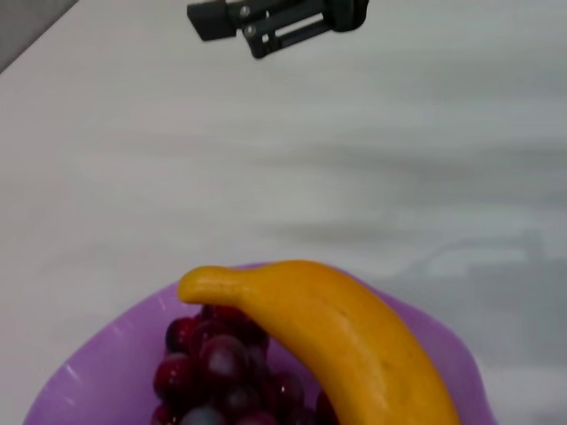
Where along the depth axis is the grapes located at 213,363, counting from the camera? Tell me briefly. Approximately 20.1 cm.
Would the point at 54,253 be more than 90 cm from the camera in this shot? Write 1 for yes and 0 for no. 0
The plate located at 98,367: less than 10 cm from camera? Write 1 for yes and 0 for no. 0
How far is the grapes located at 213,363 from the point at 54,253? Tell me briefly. It's about 22.7 cm.
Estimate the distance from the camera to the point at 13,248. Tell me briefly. Somewhere near 39.5 cm.
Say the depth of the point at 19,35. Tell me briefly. Looks like 62.7 cm.
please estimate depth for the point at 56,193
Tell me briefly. Around 42.9 cm.
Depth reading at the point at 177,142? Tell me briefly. Roughly 44.2 cm from the viewpoint.
